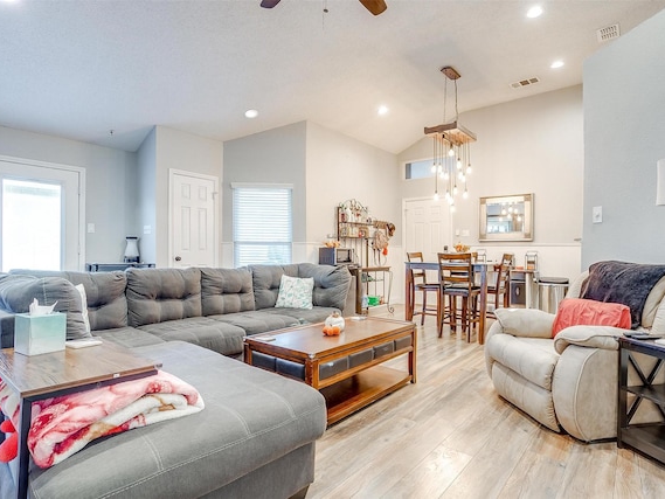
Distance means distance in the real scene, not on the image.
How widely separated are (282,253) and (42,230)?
3138mm

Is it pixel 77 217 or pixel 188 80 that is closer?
pixel 188 80

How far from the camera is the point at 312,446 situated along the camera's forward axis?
156cm

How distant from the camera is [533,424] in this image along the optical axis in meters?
2.28

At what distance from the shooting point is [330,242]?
578cm

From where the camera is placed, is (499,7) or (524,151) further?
(524,151)

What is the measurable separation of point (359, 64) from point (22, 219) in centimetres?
461

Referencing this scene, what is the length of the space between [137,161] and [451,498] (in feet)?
19.5

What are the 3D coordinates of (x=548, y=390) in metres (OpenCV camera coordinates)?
(1.26, 0.82, 2.14)

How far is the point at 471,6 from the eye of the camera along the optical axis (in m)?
3.69

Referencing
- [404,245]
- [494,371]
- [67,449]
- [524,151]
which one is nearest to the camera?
[67,449]

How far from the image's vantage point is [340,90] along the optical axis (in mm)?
5033

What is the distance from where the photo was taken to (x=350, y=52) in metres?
4.19

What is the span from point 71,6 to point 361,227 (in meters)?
4.76

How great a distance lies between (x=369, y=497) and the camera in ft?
5.25

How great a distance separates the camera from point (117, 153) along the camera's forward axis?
5630mm

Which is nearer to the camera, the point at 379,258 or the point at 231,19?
the point at 231,19

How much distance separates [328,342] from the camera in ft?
8.08

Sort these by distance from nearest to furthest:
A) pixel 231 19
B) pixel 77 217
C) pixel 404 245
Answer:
pixel 231 19
pixel 77 217
pixel 404 245

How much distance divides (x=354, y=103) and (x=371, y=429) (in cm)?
459

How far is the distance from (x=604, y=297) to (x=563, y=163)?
4.08 metres

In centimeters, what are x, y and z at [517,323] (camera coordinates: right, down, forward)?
(136, 54, 271)

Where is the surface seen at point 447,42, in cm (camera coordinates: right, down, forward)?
(134, -241, 430)
